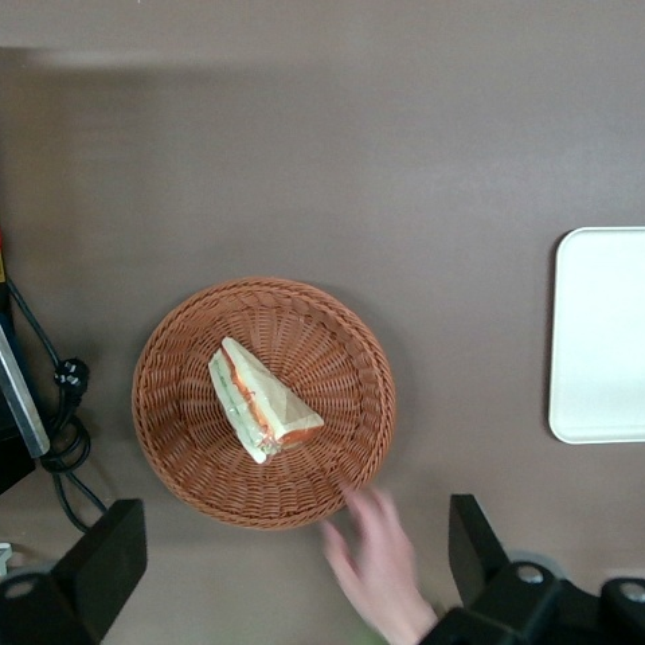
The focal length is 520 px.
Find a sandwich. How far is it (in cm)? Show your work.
Position in the image: (270, 419)
Edges: (232, 426), (277, 378)
Span in the image = √((277 - 232)² + (426 - 378)²) = 66 px
Physical span ≈ 7.1 cm
Depth = focal length × physical span / span in the image = 520 × 7.1 / 66 = 55.9 cm
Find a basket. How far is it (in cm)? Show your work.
Position in the image: (305, 336)
Edges: (132, 403), (394, 403)
Span in the image = 394 - 132 = 262 px
Physical span ≈ 29.2 cm
Depth = focal length × physical span / span in the image = 520 × 29.2 / 262 = 58.0 cm
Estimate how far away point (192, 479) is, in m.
0.61
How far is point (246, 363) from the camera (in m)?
0.56
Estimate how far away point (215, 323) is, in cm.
60.5
